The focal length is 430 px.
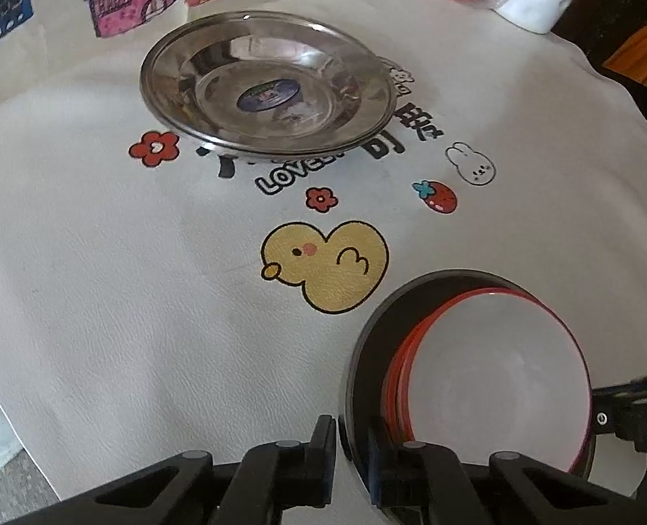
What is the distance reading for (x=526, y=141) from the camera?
33.6 centimetres

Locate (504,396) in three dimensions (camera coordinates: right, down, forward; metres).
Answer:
(0.073, 0.052, 0.154)

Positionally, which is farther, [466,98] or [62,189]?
[466,98]

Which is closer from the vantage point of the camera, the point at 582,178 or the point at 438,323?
the point at 438,323

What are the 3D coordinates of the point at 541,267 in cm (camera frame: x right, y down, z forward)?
(14.8, 0.0, 26.5)

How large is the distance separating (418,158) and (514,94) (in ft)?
0.594

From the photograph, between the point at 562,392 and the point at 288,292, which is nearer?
the point at 562,392

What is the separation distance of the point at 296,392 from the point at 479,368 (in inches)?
3.25

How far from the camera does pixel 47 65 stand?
24.5 centimetres

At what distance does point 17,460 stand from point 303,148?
0.808 m

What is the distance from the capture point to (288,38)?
289 millimetres

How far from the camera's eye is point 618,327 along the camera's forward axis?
10.22 inches

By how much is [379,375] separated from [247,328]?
0.255ft

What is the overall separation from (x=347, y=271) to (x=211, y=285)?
71mm

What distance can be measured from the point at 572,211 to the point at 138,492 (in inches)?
13.75

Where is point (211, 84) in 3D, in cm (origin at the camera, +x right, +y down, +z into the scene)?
(-7.4, -11.9, 25.8)

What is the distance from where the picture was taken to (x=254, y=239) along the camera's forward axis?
0.733 ft

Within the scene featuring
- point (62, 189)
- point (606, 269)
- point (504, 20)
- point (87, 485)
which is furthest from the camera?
point (504, 20)

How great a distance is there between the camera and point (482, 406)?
5.97 inches

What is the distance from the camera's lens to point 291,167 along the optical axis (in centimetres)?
25.4

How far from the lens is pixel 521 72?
406 millimetres

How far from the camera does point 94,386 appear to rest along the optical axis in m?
0.167

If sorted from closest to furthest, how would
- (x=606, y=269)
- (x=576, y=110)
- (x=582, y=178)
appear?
(x=606, y=269), (x=582, y=178), (x=576, y=110)
